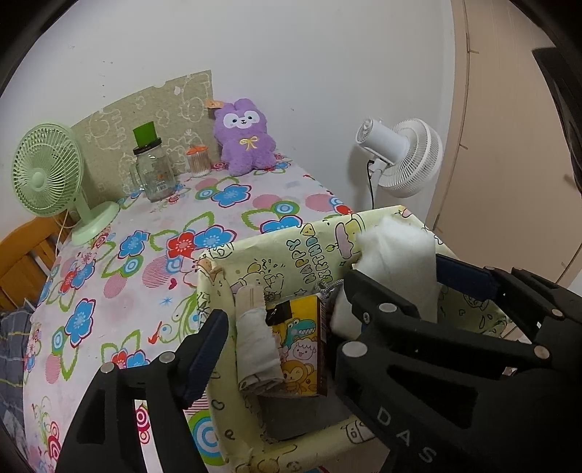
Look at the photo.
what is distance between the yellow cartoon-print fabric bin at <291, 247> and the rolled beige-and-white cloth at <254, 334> 0.076 m
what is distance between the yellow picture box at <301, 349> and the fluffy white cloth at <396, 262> 0.085 m
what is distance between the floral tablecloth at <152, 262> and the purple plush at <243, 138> 0.347 m
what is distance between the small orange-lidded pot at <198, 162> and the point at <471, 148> 1.132 m
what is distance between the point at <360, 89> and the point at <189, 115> 0.564 m
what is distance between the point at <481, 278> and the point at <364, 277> 0.076 m
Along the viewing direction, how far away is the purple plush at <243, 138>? 0.471 m
